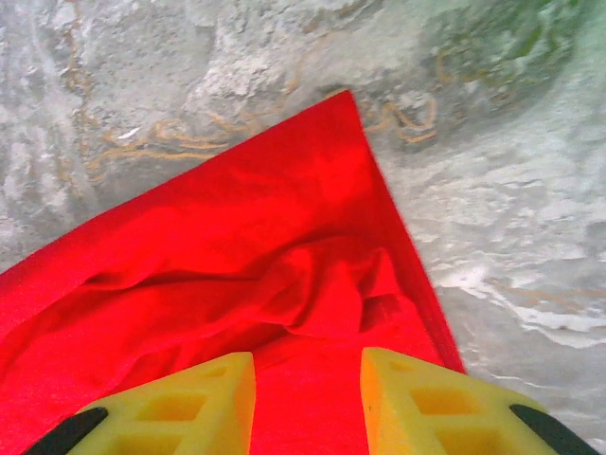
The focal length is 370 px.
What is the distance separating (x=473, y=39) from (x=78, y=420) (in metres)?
0.170

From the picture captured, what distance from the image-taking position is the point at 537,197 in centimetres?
15.8

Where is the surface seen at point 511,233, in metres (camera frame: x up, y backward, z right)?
(-0.003, -0.163, 0.092)

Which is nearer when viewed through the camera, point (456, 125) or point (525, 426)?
point (525, 426)

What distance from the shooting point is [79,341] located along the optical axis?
0.538 ft

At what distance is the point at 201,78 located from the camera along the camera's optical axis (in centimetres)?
14.9

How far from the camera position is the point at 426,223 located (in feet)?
0.533

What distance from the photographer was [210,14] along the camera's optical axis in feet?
0.470

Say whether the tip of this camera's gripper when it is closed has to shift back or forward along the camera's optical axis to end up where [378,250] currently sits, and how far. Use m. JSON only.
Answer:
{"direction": "forward", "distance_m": 0.065}

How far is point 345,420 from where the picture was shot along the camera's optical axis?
17.7 centimetres

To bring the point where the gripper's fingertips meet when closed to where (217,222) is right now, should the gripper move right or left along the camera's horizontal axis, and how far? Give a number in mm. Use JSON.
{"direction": "left", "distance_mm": 36}

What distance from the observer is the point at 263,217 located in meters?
0.153

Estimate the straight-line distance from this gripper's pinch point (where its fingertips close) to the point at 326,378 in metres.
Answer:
0.087

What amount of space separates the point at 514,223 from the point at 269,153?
4.36 inches

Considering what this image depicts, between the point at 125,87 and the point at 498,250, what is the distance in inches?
6.89

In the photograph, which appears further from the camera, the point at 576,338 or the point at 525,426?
the point at 576,338

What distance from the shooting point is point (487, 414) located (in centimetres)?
6.1

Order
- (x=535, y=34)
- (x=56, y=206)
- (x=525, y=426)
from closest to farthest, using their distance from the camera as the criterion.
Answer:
(x=525, y=426), (x=535, y=34), (x=56, y=206)

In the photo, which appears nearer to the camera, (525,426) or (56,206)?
(525,426)

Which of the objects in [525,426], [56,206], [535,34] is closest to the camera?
[525,426]

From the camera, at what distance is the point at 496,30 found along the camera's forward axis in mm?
142

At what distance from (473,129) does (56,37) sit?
173 mm

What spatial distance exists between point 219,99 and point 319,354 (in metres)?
0.120

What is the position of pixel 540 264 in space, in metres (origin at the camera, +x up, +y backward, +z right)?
(-0.017, -0.166, 0.107)

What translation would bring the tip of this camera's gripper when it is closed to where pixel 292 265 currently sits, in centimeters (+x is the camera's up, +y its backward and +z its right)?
(1.9, -6.2, -0.6)

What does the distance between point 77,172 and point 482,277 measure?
18.7cm

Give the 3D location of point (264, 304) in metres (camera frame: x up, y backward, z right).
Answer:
(-0.033, -0.158, -0.017)
